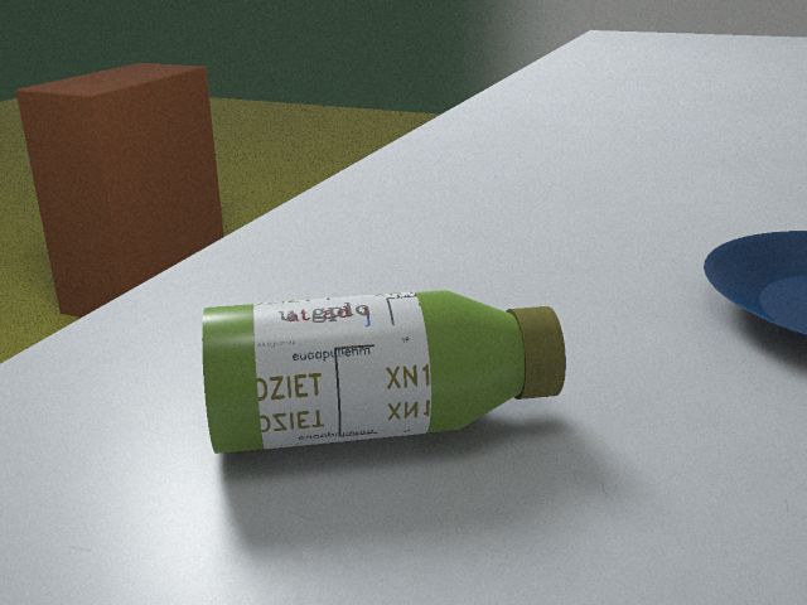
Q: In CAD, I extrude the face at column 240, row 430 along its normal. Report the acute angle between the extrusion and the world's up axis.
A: 76°
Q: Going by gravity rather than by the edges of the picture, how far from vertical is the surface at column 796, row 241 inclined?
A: 61°
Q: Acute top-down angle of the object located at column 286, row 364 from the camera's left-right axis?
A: 9°
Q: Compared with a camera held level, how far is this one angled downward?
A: 24°
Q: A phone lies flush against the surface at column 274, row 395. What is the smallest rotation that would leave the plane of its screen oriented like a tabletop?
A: 76°
